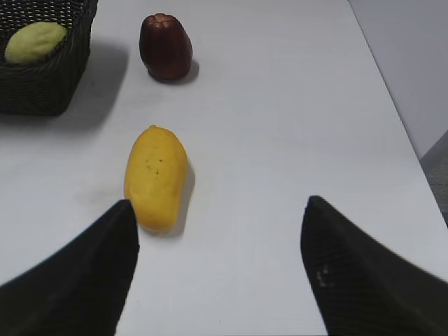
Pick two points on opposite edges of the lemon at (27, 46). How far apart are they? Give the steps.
Real span ~ 8.5 cm
Opposite edges: (6, 59), (61, 26)
Span in the image = sqrt((61 - 6)**2 + (59 - 26)**2) = 64 px
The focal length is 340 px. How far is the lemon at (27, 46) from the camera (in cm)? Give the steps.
Depth = focal length * real span / span in the image = 340 * 8.5 / 64 = 45.2 cm
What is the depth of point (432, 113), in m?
0.409
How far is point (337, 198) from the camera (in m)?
0.379
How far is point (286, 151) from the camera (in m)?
0.420
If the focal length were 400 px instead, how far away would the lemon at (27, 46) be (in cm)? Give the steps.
Depth = focal length * real span / span in the image = 400 * 8.5 / 64 = 53.1 cm
